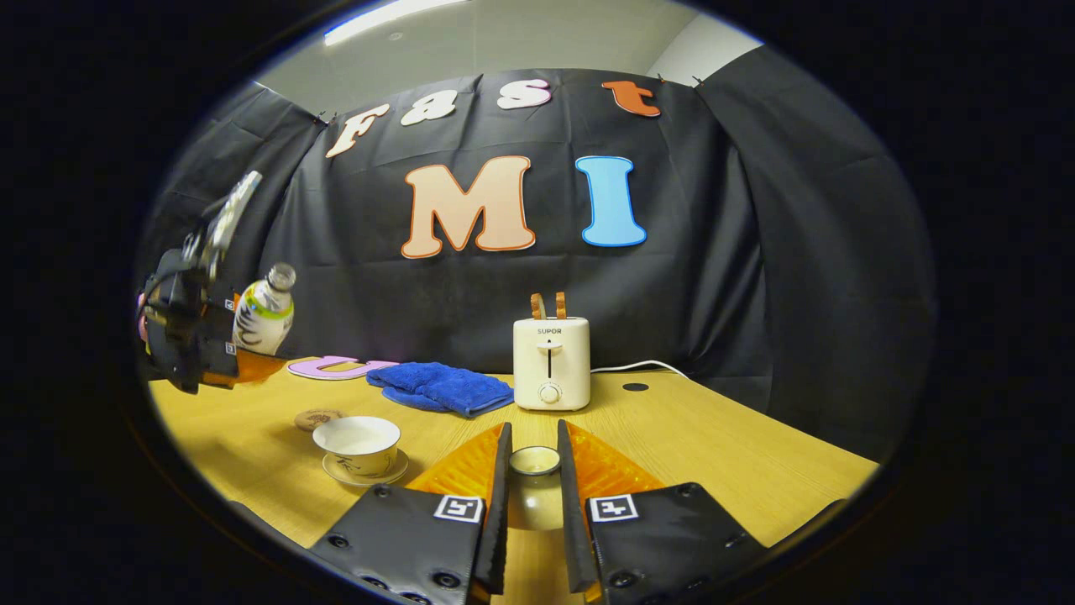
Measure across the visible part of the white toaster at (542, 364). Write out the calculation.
Physical span ≈ 13.1 cm
Edge pixels: (513, 364), (589, 364)
Span in pixels = 589 − 513 = 76 px
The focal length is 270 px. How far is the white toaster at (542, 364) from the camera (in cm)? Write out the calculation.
Distance from the camera = focal length × physical span / span in pixels = 270 × 13.1 / 76 = 46.5 cm
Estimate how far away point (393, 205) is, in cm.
71.4
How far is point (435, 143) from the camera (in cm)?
69.0
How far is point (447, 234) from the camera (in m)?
0.70
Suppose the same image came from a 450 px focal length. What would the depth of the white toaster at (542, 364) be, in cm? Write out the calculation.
Distance from the camera = focal length × physical span / span in pixels = 450 × 13.1 / 76 = 77.6 cm
